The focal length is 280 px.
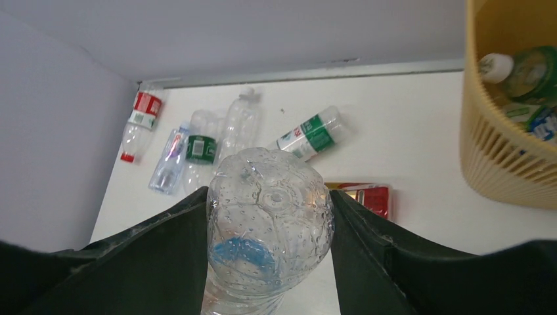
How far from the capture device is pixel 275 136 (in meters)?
0.609

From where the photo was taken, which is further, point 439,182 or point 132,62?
point 132,62

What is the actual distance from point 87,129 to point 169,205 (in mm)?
360

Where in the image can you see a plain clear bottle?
(240, 121)

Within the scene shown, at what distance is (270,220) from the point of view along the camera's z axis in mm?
119

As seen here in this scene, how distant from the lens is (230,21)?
543 millimetres

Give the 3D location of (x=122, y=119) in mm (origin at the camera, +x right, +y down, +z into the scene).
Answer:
(-486, -118, 890)

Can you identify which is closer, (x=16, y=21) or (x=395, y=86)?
(x=395, y=86)

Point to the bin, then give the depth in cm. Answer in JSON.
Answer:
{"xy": [519, 73], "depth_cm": 32.5}

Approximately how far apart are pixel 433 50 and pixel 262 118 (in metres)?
0.355

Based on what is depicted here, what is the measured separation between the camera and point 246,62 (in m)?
0.671

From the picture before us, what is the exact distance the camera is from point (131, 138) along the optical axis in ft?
2.510

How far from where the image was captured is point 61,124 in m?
0.743

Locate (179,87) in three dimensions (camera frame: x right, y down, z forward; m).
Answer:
(-0.273, -0.195, 0.800)

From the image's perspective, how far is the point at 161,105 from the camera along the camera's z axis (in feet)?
2.619

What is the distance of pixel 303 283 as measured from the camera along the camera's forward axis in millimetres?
497

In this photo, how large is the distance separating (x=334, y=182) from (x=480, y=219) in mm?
227

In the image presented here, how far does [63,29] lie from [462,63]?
87.7 cm

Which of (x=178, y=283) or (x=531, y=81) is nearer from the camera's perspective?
(x=178, y=283)
